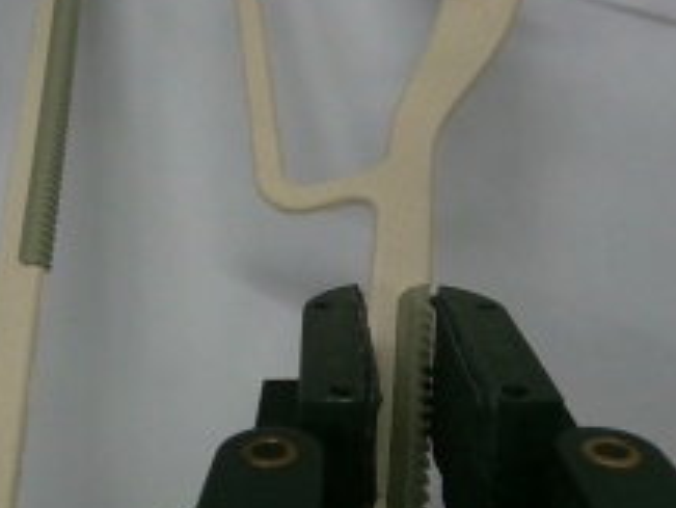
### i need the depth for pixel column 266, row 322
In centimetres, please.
15.2 cm.

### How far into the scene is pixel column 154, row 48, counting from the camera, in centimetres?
20.2 cm.

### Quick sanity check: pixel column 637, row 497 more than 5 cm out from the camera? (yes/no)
Yes.

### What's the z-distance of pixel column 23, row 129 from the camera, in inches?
7.4 in.

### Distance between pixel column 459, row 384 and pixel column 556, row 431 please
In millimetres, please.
13 mm.

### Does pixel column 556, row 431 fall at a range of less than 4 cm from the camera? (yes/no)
No.

